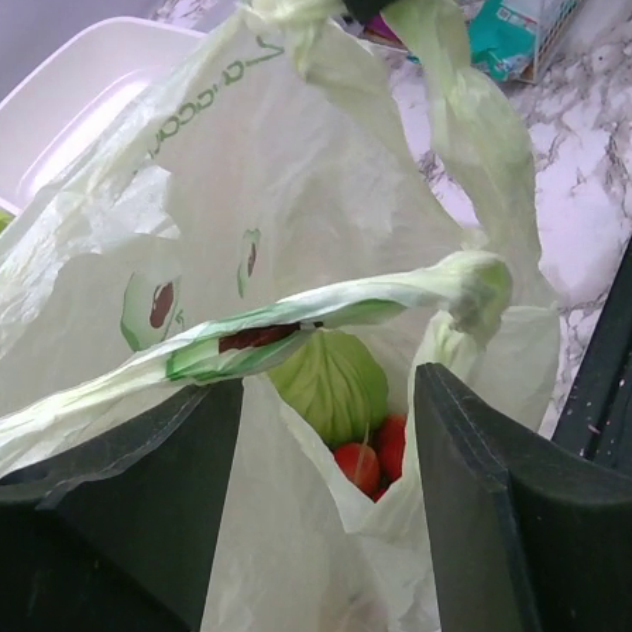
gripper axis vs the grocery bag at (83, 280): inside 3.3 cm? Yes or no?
No
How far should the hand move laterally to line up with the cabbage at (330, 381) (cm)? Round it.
left by 1
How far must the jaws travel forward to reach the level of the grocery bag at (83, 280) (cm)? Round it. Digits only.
3
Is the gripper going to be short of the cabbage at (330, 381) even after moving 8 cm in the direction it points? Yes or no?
Yes
